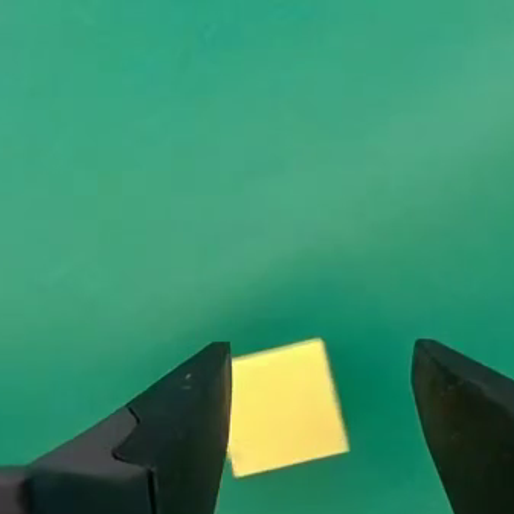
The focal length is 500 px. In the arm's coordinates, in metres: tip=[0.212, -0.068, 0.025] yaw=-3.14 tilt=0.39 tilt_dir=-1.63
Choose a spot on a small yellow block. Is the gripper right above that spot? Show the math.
Small yellow block: pixel (287, 418)
Where the gripper would land: (308, 354)
Offset right in the picture ~ -0.006 m
Offset up in the picture ~ -0.017 m
Picture right, in the arm's axes = (cos(yaw), sin(yaw)) = (cos(-3.14), sin(-3.14)) = (-1.000, -0.002)
Picture up, in the arm's axes = (-sin(yaw), cos(yaw)) = (0.002, -1.000)
Move = offset right * picture right + offset up * picture up = -0.006 * (-1.000, -0.002) + (-0.017) * (0.002, -1.000) = (0.006, 0.017) m
Goal = tip + move = (0.212, -0.068) + (0.006, 0.017) = (0.218, -0.051) m
Distance to move = sqrt(0.006**2 + 0.017**2) = 0.018 m
Lined up (within 0.02 m)? 0.018 < 0.02, so yes
